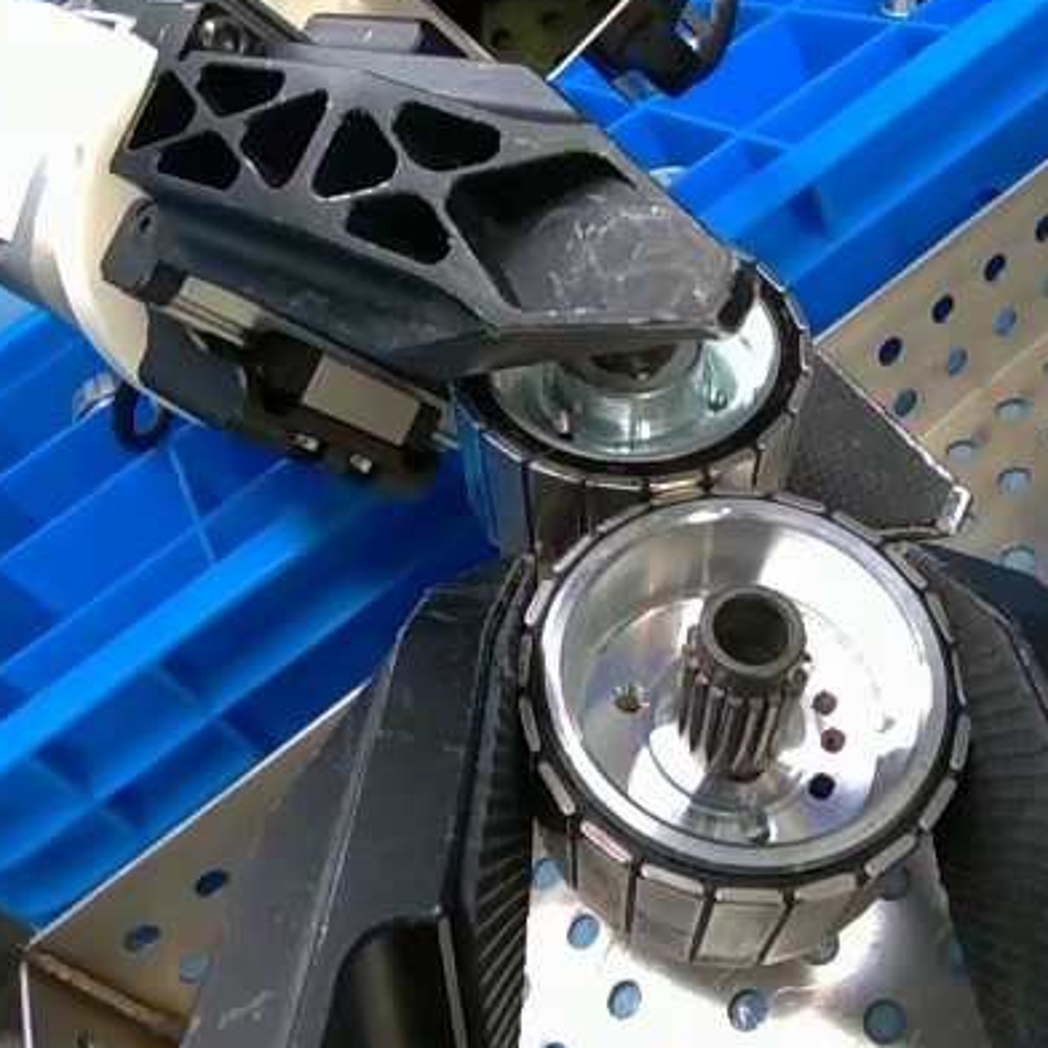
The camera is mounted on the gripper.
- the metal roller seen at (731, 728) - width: 34 mm
